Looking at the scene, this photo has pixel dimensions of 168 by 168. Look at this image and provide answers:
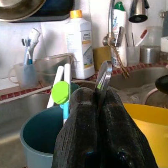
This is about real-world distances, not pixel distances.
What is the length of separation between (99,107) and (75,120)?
19mm

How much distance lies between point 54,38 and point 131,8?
291 mm

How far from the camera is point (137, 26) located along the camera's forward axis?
0.74 metres

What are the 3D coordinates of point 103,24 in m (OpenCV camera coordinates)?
(0.078, -0.244, 0.682)

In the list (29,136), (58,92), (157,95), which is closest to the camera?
(29,136)

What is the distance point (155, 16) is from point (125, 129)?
2.743ft

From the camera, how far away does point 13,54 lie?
57.6 cm

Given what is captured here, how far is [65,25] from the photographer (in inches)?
22.36

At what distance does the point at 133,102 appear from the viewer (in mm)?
607

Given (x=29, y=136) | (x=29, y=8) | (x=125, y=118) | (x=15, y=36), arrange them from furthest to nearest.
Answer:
1. (x=15, y=36)
2. (x=29, y=8)
3. (x=29, y=136)
4. (x=125, y=118)

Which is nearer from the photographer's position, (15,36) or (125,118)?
(125,118)

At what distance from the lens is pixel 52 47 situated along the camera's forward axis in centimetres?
62.5

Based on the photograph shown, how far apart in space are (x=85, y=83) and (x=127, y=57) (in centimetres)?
23.9

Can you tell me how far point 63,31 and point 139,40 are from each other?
1.097ft

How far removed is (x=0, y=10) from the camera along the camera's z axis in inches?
18.78

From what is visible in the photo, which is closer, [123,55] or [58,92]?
[58,92]

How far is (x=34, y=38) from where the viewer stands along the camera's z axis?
514 millimetres

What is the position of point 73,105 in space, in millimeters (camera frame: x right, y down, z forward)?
(-5, 10, 79)

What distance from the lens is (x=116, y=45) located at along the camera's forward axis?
2.097 feet

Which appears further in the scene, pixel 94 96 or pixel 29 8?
pixel 29 8

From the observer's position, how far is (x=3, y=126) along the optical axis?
0.54 metres

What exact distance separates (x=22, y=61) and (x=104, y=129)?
1.912ft

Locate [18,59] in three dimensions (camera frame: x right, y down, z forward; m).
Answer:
(-0.232, -0.087, 0.587)
